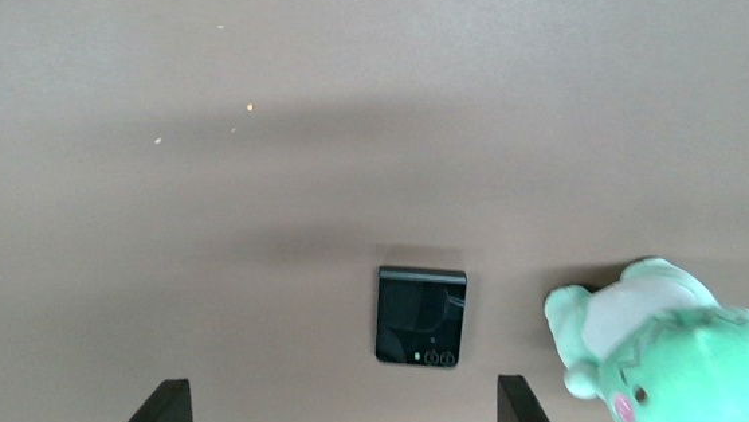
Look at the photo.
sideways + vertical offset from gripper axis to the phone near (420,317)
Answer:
Right: 47 millimeters, then down: 69 millimeters.
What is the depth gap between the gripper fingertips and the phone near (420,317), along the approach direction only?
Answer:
Approximately 255 millimeters.
